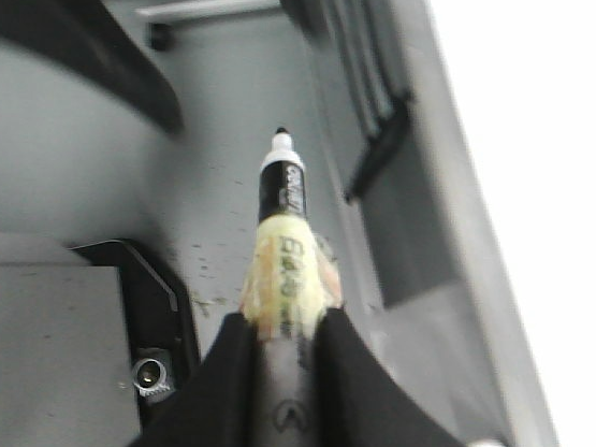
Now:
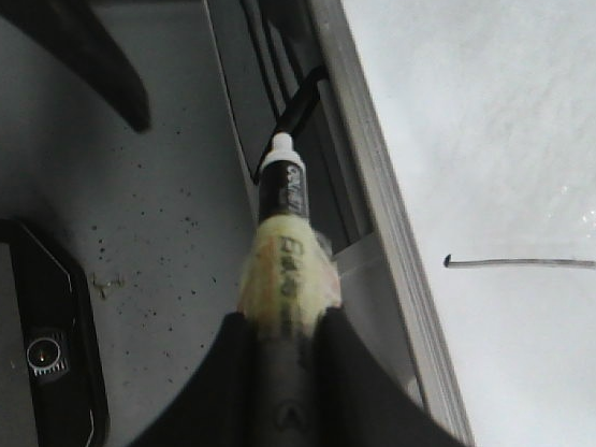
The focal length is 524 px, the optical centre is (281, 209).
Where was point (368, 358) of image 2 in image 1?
on the gripper
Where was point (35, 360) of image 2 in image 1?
[142, 381]
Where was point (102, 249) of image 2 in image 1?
[204, 267]
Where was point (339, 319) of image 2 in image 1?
on the gripper
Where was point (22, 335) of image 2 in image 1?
[128, 358]
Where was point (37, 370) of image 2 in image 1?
[143, 391]
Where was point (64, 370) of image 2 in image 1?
[170, 390]
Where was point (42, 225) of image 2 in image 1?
[149, 244]
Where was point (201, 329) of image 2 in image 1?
hidden
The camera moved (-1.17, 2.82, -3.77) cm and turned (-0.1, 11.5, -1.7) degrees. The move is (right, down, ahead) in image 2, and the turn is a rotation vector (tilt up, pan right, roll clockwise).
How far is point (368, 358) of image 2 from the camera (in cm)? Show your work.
In image 1: it moves with the camera, so can't triangulate
Depth ≈ 9.2 cm
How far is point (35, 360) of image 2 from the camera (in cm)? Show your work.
In image 1: (142, 381)
Lens distortion: small
Corrected for the turn = (142, 381) rotated by (0.1, -11.5, 1.7) degrees = (16, 387)
Disparity in y = 387 - 360 = 27 px
Pixels from centre = 387 - 209 = 178 px
Depth = (focal length * move down - pixels from centre * move ahead) / disparity = (524 * 2.82 - 178 * (-3.77)) / 27 = (1477.68 - (-671.06)) / 27 = 2148.74 / 27 = 79.6 cm
